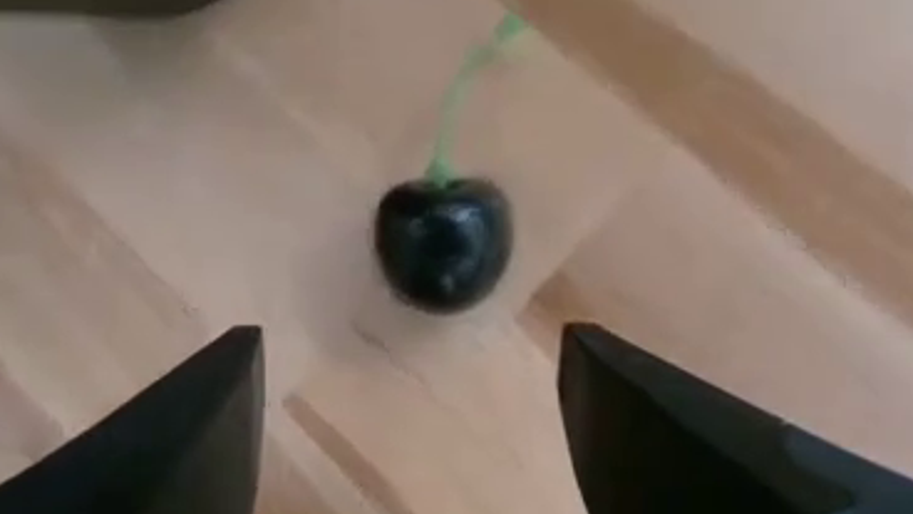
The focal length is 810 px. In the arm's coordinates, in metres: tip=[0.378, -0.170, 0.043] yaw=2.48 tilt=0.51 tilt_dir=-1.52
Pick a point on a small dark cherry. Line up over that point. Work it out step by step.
Small dark cherry: pixel (442, 239)
Where the gripper would land: (488, 321)
Offset right in the image: about -0.004 m
Offset up in the image: about 0.016 m
Image right, in the arm's axes = (cos(yaw), sin(yaw)) = (cos(2.48), sin(2.48)) = (-0.789, 0.614)
Image up, in the arm's axes = (-sin(yaw), cos(yaw)) = (-0.614, -0.789)
Move = offset right * image right + offset up * image up = -0.004 * (-0.789, 0.614) + 0.016 * (-0.614, -0.789) = (-0.007, -0.015) m
New position = tip + move = (0.378, -0.170) + (-0.007, -0.015) = (0.371, -0.185) m
Distance to move = sqrt((-0.007)^2 + (-0.015)^2) = 0.017 m
Lined up to begin with (within 0.02 m)? 0.017 < 0.02, so yes
